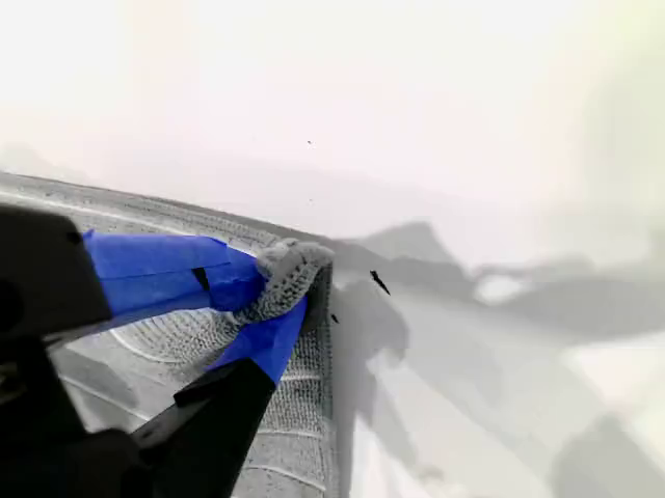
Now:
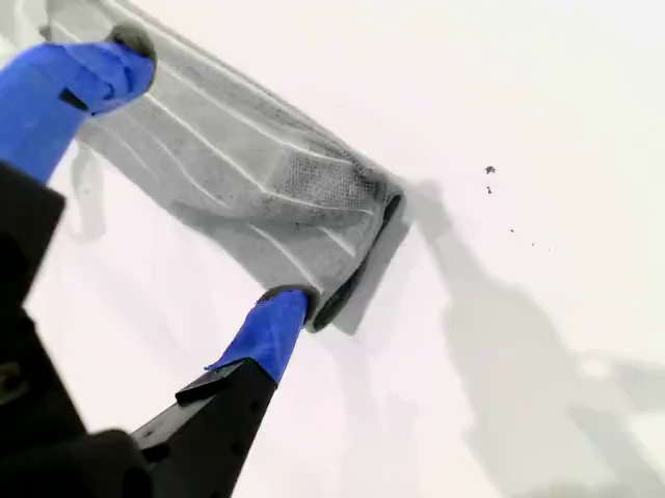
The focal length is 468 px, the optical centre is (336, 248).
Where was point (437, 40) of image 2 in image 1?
hidden
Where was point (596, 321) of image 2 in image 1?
out of view
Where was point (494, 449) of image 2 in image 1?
out of view
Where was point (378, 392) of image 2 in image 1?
out of view
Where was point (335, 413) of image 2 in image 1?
out of view
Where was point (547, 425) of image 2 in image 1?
out of view
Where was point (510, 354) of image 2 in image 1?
out of view
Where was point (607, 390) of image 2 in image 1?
out of view
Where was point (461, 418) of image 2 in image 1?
out of view
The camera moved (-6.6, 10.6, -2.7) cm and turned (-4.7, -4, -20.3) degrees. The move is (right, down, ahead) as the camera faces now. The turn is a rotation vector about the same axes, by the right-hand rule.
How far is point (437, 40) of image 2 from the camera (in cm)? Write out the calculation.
Same point in image 1: hidden, so can't triangulate
Depth ≈ 19.4 cm
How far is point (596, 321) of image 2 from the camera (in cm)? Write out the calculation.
Same point in image 1: out of view, so can't triangulate
Depth ≈ 18.5 cm
